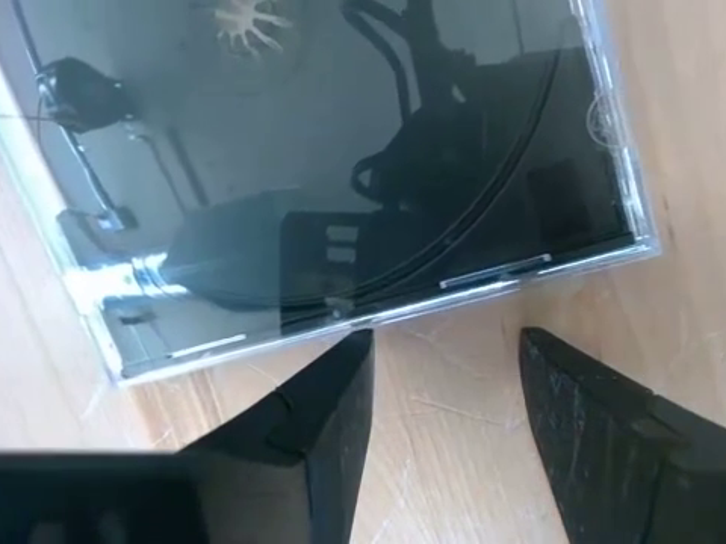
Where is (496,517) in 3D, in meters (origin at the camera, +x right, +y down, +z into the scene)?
(0.033, 0.060, 0.117)

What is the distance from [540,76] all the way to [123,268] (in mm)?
101

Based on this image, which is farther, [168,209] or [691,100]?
[168,209]

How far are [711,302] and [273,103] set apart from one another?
98 mm

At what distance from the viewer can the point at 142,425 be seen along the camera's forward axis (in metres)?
0.130

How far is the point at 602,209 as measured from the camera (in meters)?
0.095

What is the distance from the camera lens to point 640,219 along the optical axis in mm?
94

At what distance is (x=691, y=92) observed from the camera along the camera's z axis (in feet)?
0.278

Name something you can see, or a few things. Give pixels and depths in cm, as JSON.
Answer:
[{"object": "dark case", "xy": [328, 166], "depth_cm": 10.5}]

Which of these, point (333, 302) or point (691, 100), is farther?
point (333, 302)

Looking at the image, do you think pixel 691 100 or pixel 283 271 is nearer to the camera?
pixel 691 100

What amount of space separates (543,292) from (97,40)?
0.108 metres

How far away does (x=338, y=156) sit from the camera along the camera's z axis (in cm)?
10.4

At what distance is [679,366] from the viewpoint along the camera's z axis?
9.7 cm

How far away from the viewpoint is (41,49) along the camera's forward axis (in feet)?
0.362

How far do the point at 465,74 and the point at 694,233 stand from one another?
0.179 ft

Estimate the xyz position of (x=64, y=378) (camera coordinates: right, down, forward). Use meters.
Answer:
(-0.076, 0.027, 0.131)

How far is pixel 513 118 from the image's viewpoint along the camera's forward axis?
9.5 cm
